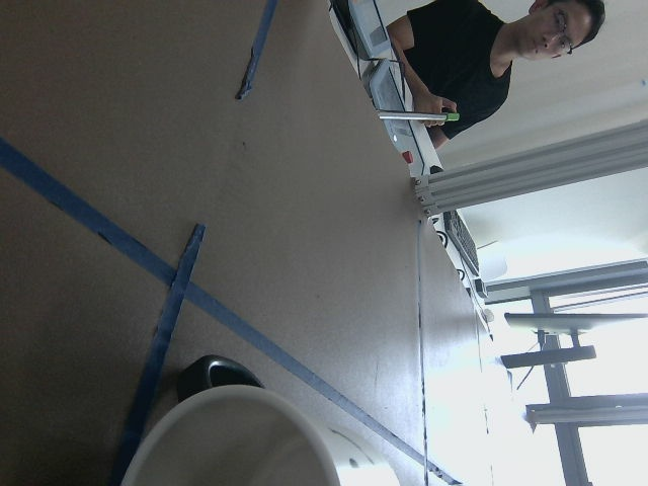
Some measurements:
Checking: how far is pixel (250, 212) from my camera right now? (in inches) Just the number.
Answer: 12.1
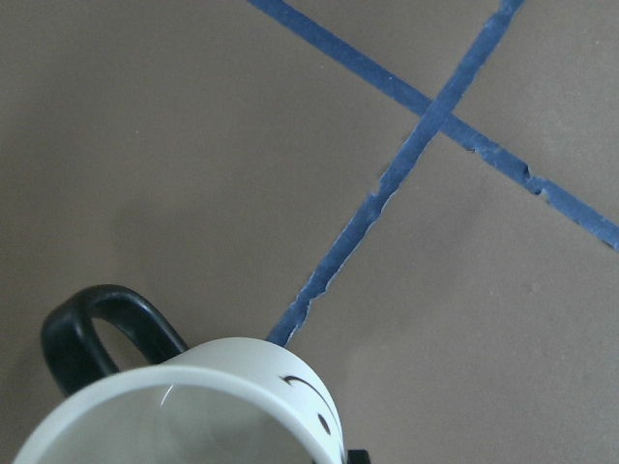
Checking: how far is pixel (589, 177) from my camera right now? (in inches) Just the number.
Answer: 8.1
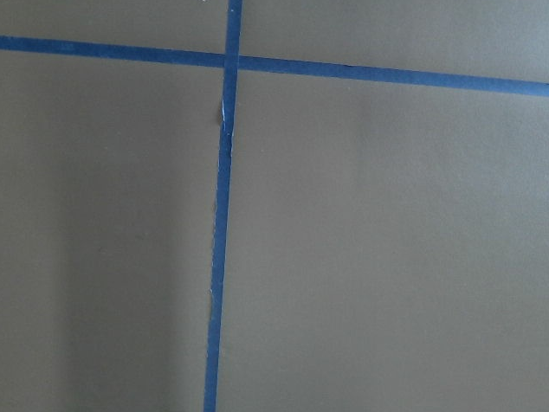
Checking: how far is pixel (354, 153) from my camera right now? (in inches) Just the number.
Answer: 11.8
